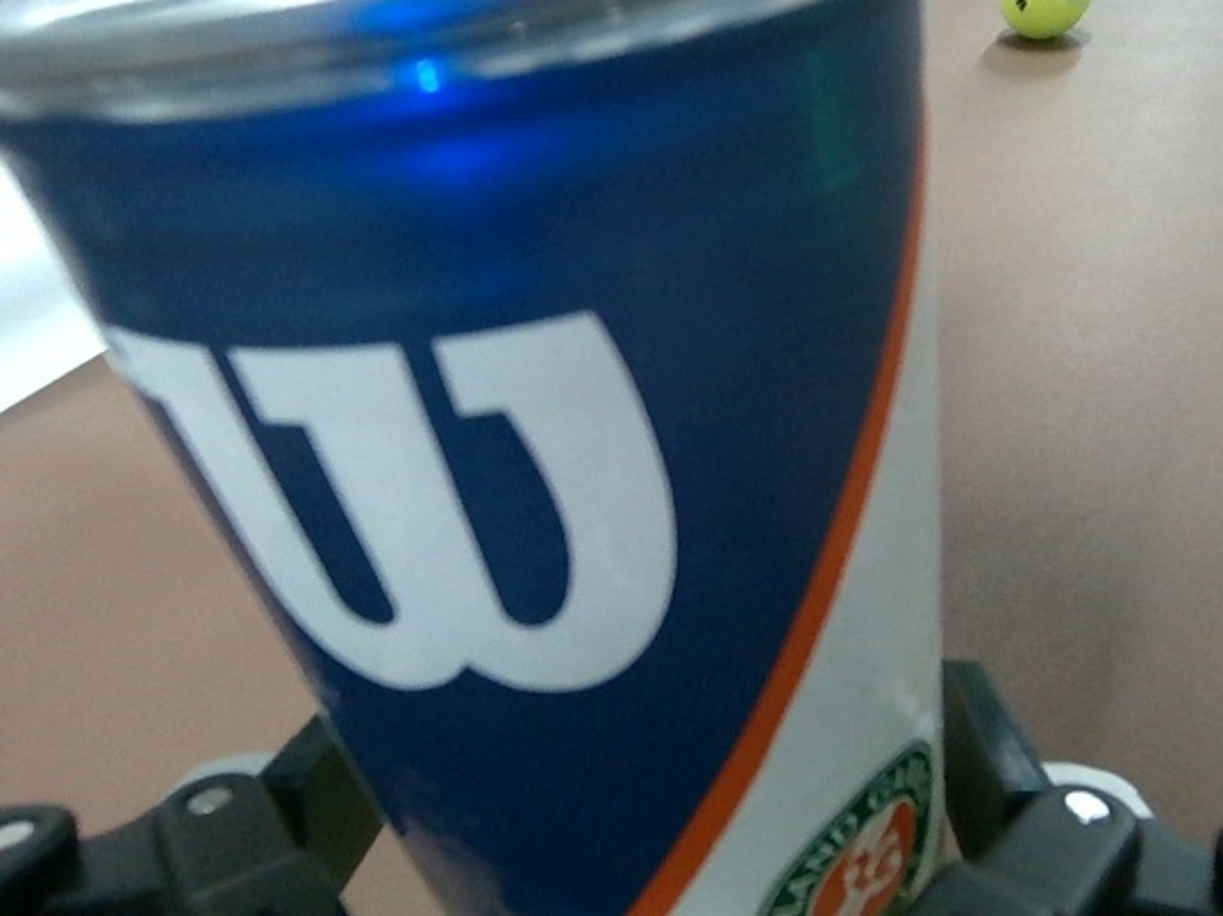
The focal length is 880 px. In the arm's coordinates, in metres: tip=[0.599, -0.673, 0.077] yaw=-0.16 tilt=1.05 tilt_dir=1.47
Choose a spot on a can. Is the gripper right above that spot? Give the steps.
Can: at (492, 244)
Where the gripper would land: (726, 903)
Error right in the picture ~ 0.006 m (as if seen from straight overhead; perspective puts the point's pixel left of the landing spot)
Error up in the picture ~ -0.041 m (as if seen from straight overhead; perspective puts the point's pixel above the landing spot)
Picture right, in the arm's axes = (cos(yaw), sin(yaw)) = (cos(-0.16), sin(-0.16)) = (0.987, -0.159)
Picture up, in the arm's axes = (-sin(yaw), cos(yaw)) = (0.159, 0.987)
Move = error right * picture right + error up * picture up = 0.006 * (0.987, -0.159) + (-0.041) * (0.159, 0.987) = (-0.001, -0.041) m
Goal = tip + move = (0.599, -0.673) + (-0.001, -0.041) = (0.598, -0.714) m
Distance to move = sqrt((-0.001)**2 + (-0.041)**2) = 0.041 m
Lined up (within 0.02 m)? 0.041 >= 0.02, so no
